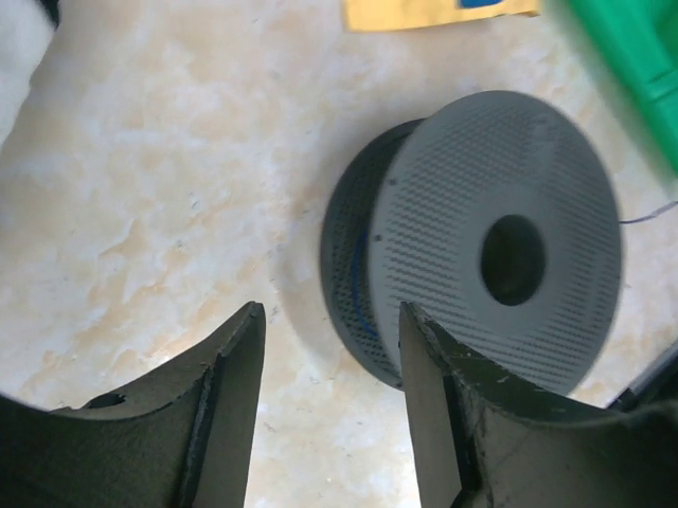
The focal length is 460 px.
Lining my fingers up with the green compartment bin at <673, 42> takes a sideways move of 29.7 cm right.
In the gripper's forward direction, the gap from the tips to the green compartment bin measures 31.5 cm.
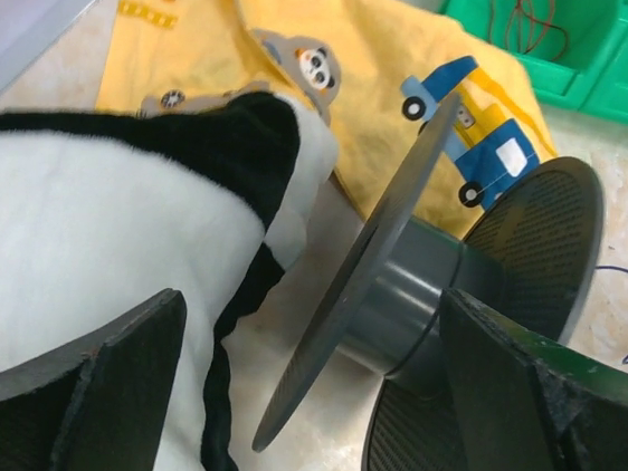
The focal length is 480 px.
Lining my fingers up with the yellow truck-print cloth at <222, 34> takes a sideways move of 6.9 cm left.
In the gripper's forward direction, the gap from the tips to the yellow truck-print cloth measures 27.7 cm.
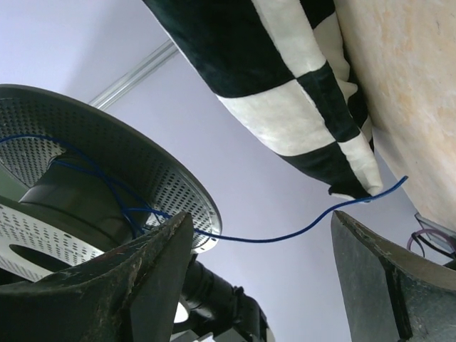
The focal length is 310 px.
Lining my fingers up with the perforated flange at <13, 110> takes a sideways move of 15.5 cm left.
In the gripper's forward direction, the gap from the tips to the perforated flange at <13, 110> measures 7.1 cm.
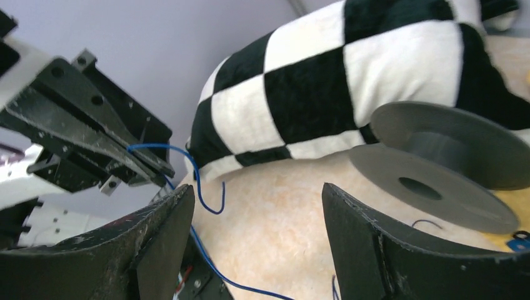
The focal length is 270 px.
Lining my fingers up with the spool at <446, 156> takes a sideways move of 22.3 cm right.
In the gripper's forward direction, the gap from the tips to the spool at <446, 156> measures 12.3 cm.
